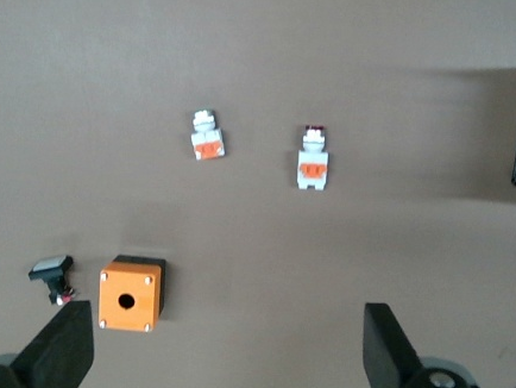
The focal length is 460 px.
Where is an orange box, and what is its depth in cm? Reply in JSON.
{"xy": [130, 280], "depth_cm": 58.9}
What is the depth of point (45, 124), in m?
0.628
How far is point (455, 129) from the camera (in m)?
0.612
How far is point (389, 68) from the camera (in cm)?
60.6
